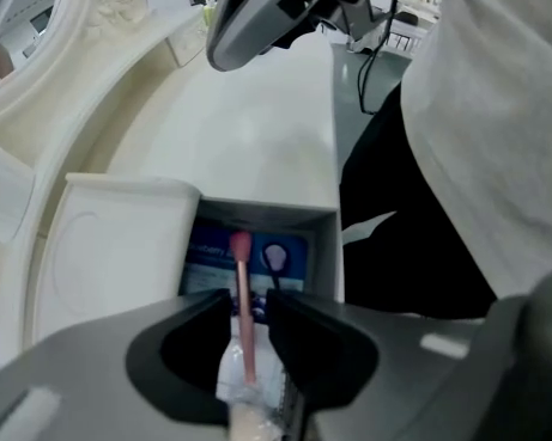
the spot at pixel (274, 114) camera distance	22 cm
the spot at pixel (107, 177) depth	10 cm
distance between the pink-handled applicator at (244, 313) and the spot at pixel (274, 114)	23 cm
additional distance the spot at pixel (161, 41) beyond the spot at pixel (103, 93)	5 cm
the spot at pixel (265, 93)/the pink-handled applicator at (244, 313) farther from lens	the spot at pixel (265, 93)
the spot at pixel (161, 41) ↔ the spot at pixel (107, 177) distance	29 cm
